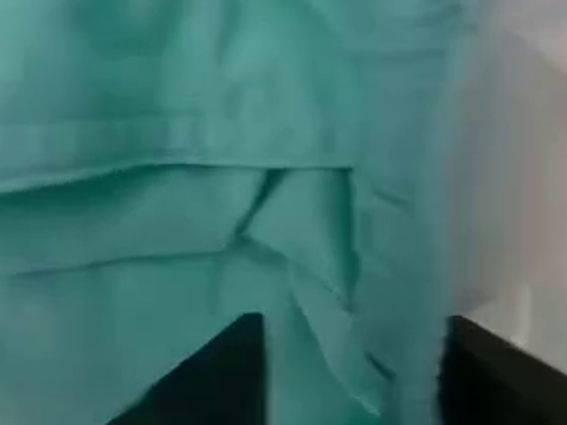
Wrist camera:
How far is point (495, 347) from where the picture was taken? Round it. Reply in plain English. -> Estimated at 9 cm.
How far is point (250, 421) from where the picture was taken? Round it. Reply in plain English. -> Estimated at 8 cm.
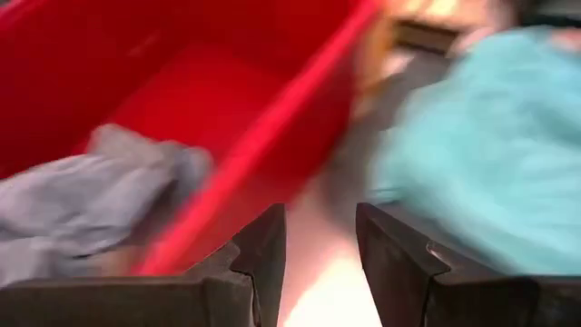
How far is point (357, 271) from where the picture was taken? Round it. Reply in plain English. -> Estimated at 36 cm.
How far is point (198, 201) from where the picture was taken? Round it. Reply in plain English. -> Estimated at 21 cm.
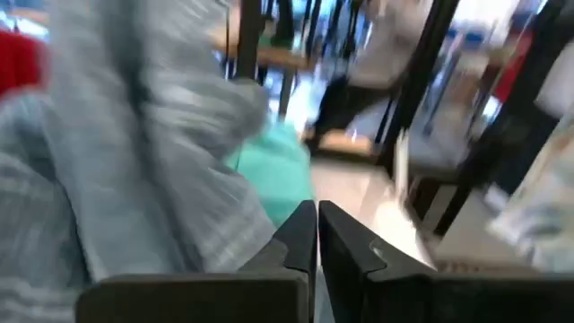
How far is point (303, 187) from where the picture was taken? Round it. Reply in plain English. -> Estimated at 42 cm.
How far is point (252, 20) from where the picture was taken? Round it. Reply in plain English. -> Estimated at 55 cm.
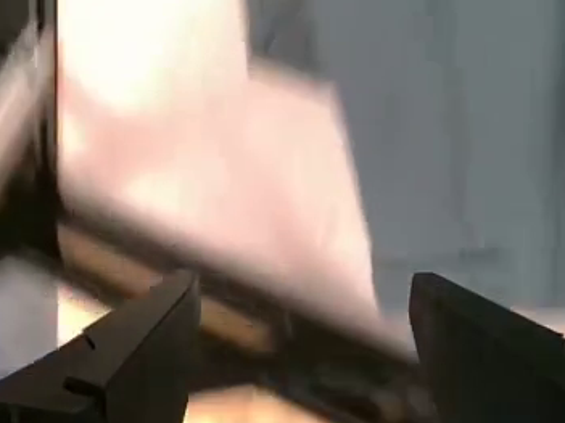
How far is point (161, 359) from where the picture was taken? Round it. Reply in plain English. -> Estimated at 8 cm.
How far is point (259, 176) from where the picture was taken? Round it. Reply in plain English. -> Estimated at 30 cm.
